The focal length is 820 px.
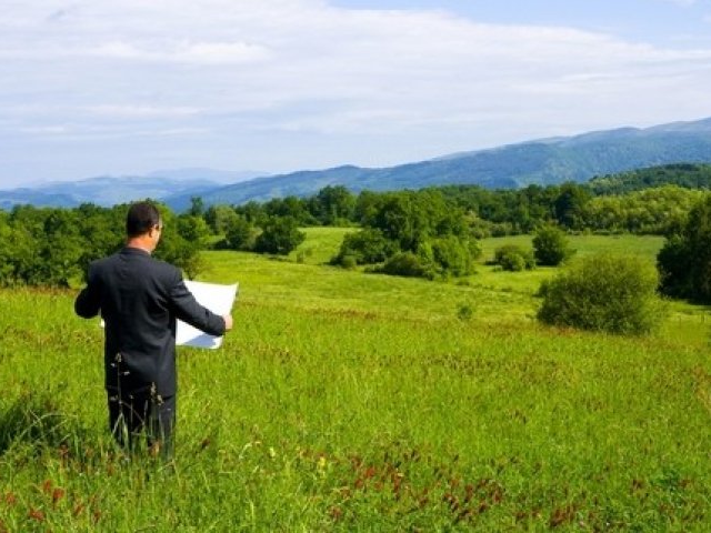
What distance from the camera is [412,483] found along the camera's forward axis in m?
6.75

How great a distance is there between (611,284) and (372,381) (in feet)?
129

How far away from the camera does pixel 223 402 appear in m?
9.06

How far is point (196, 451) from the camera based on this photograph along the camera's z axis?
626cm

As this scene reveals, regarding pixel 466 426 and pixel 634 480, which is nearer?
pixel 634 480

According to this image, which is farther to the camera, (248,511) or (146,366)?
(146,366)

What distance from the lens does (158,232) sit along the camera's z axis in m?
5.99

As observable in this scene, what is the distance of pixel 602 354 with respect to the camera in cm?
1608

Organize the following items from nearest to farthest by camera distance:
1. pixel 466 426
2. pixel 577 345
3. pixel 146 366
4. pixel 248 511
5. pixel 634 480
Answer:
pixel 248 511 → pixel 146 366 → pixel 634 480 → pixel 466 426 → pixel 577 345

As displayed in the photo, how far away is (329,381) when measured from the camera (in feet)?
35.7

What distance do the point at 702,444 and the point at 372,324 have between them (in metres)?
9.16

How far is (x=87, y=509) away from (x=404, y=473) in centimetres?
313

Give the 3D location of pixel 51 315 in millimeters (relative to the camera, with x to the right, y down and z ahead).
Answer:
(-5485, 893, 14750)

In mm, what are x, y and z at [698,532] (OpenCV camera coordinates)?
(2605, 2023, 6211)

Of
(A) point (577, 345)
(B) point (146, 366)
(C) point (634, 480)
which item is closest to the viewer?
(B) point (146, 366)

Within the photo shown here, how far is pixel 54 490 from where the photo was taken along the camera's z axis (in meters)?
4.77

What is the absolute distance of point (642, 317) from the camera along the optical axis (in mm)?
47719

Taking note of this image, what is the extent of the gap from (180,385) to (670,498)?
18.8 feet

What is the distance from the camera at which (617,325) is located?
4719 centimetres

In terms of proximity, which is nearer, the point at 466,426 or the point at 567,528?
the point at 567,528

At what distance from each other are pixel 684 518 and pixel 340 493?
289cm

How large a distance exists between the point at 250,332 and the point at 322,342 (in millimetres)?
1577

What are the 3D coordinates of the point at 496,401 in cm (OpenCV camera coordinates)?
(184, 177, 1069)
